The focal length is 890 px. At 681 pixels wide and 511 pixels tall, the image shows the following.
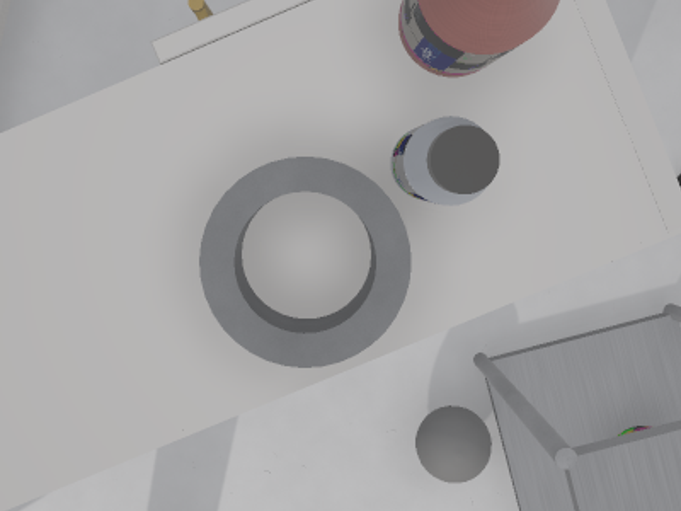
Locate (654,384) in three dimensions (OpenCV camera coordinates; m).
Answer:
(0.278, 0.114, 0.812)

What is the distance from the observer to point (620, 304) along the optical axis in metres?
0.82

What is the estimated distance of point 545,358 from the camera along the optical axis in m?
0.81

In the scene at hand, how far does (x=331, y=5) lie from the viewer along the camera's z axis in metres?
0.51

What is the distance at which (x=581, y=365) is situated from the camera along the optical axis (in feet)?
2.65

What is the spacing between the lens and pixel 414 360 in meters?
0.82

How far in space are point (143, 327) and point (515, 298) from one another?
0.22m

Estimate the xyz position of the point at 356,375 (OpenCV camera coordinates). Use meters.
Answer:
(0.014, 0.109, 0.819)

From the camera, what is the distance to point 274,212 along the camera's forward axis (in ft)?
1.72

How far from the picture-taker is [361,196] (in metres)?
0.47

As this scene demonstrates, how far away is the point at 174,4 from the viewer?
784 millimetres
